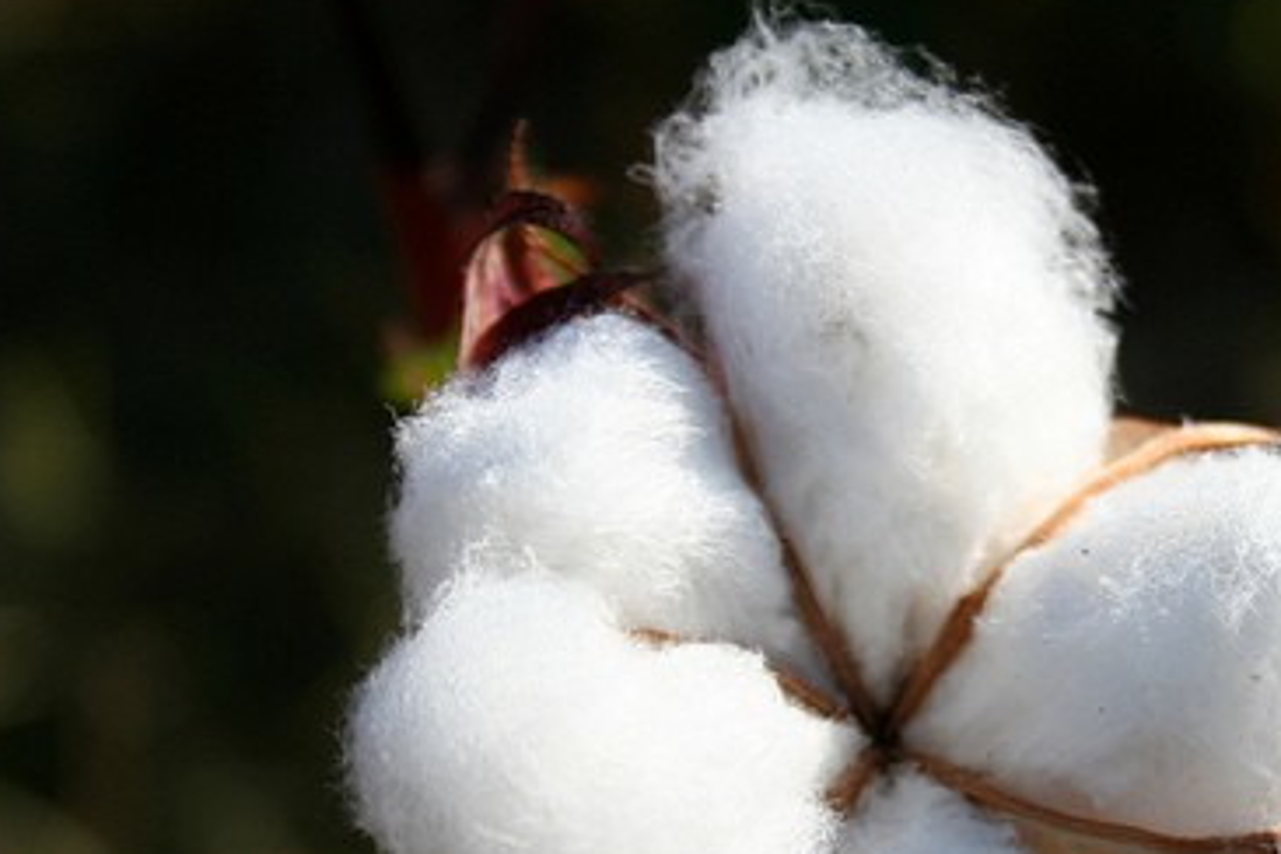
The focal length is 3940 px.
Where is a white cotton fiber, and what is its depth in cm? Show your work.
Position in the image: (890, 320)
Edges: (799, 26), (967, 586)
Size in pixels = sqrt((967 - 799)**2 + (586 - 26)**2) = 585 px
Actual size ~ 4.1 cm
Distance = focal length * actual size / size in pixels = 3940 * 4.1 / 585 = 27.6 cm
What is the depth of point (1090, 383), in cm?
28.4
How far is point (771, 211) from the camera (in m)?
0.277
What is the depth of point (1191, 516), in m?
0.267
